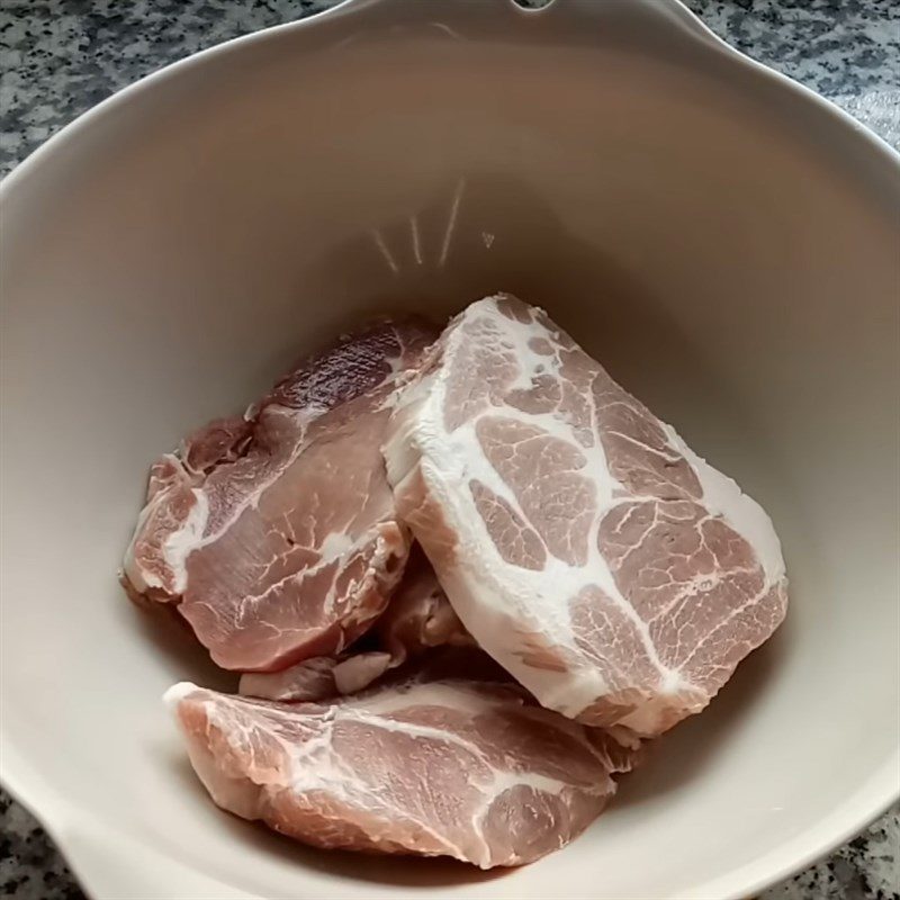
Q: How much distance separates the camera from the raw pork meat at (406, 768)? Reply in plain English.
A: The z-distance from the camera to the raw pork meat at (406, 768) is 53.0 centimetres.
